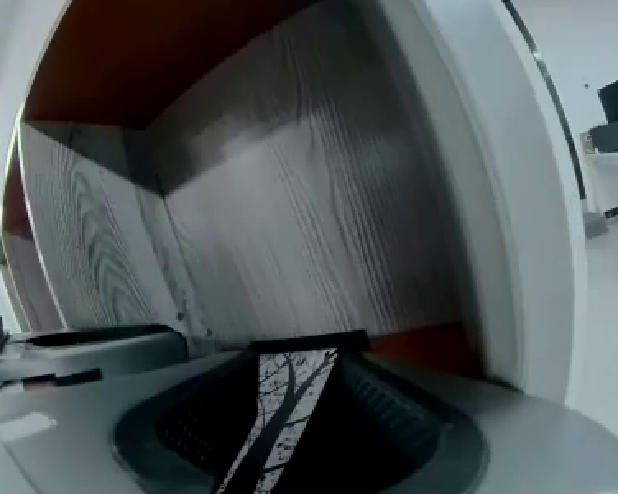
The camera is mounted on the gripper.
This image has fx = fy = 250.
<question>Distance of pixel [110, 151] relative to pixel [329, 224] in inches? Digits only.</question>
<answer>8.6</answer>
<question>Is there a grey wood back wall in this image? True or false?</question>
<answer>True.</answer>
